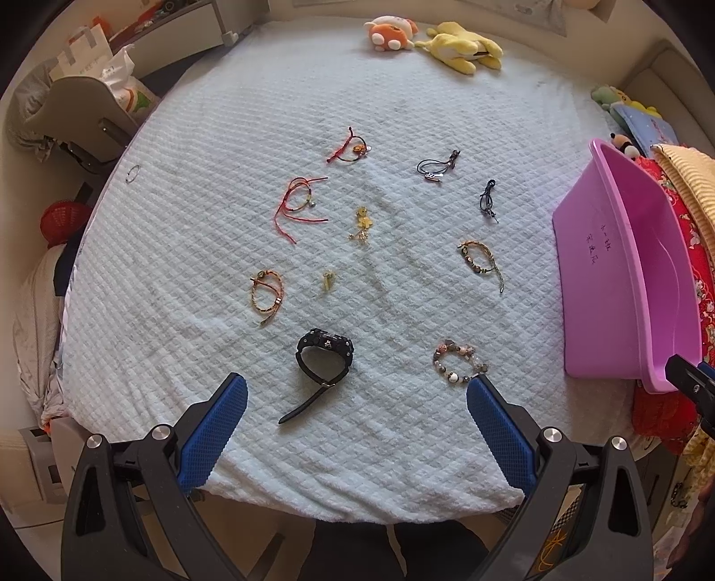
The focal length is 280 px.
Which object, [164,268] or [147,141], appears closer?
[164,268]

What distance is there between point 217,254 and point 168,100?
659mm

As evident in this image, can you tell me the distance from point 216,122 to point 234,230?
1.093 feet

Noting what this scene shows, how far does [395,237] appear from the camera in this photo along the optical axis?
1.251ft

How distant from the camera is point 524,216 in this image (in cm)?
39.7

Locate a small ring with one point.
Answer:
(133, 173)

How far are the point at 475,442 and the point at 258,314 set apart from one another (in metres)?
0.341

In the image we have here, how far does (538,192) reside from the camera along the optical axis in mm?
417

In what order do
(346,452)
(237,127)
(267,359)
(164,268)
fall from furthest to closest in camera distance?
(237,127)
(164,268)
(267,359)
(346,452)

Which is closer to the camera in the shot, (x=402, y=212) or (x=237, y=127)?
(x=402, y=212)

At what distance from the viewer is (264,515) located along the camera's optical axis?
0.735 meters

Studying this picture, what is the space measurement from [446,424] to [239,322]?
0.308 m

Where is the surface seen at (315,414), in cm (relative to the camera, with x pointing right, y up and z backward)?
(-5.3, -14.6, -32.2)

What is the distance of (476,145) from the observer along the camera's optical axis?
440 mm

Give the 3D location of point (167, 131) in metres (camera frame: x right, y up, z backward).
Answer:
(-0.482, 0.425, -0.471)

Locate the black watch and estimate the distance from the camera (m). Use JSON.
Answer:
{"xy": [324, 358], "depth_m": 0.340}

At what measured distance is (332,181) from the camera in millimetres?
415

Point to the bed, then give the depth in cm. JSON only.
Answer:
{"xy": [224, 134], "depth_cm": 45.5}

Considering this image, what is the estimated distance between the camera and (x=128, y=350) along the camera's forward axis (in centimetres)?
33.8

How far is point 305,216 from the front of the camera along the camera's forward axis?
398 mm
